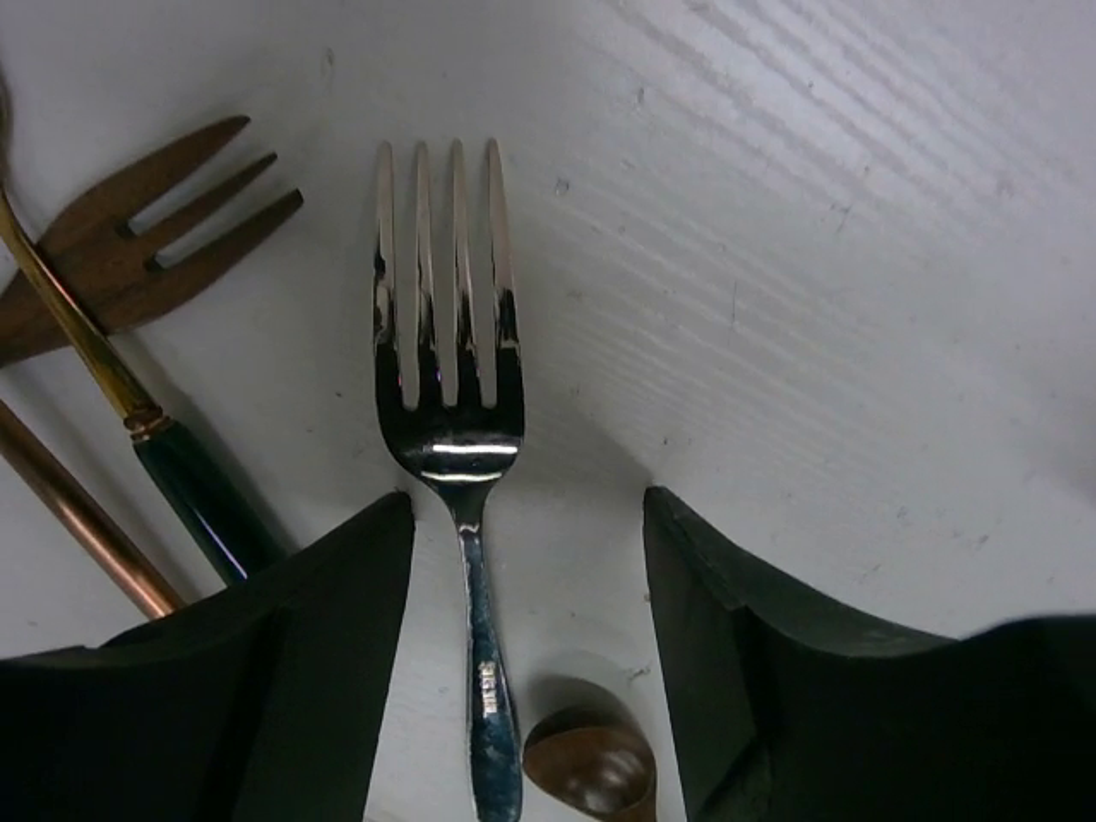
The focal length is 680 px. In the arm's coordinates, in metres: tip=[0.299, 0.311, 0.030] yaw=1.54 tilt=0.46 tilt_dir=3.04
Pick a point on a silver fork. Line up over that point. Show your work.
Silver fork: at (458, 449)
Where the gripper would land: (527, 500)
Error right in the image ≈ -0.014 m
Error up in the image ≈ 0.018 m
Image right, in the arm's axes = (cos(yaw), sin(yaw)) = (cos(1.54), sin(1.54)) = (0.031, 1.000)
Image up, in the arm's axes = (-sin(yaw), cos(yaw)) = (-1.000, 0.031)
Move = error right × image right + error up × image up = -0.014 × (0.031, 1.000) + 0.018 × (-1.000, 0.031) = (-0.018, -0.013) m
Target = tip + move = (0.299, 0.311) + (-0.018, -0.013) = (0.281, 0.298) m
Length of the move = √((-0.018)² + (-0.013)²) = 0.022 m
Lined up before moving (within 0.02 m)? 0.022 ≥ 0.02, so no
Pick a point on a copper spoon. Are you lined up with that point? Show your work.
Copper spoon: at (588, 757)
Where the gripper would land: (527, 500)
Error right in the image ≈ 0.013 m
Error up in the image ≈ -0.071 m
Image right, in the arm's axes = (cos(yaw), sin(yaw)) = (cos(1.54), sin(1.54)) = (0.031, 1.000)
Image up, in the arm's axes = (-sin(yaw), cos(yaw)) = (-1.000, 0.031)
Move = error right × image right + error up × image up = 0.013 × (0.031, 1.000) + (-0.071) × (-1.000, 0.031) = (0.071, 0.011) m
Target = tip + move = (0.299, 0.311) + (0.071, 0.011) = (0.370, 0.322) m
Length of the move = √(0.071² + 0.011²) = 0.072 m
Lined up (within 0.02 m)? 0.072 ≥ 0.02, so no
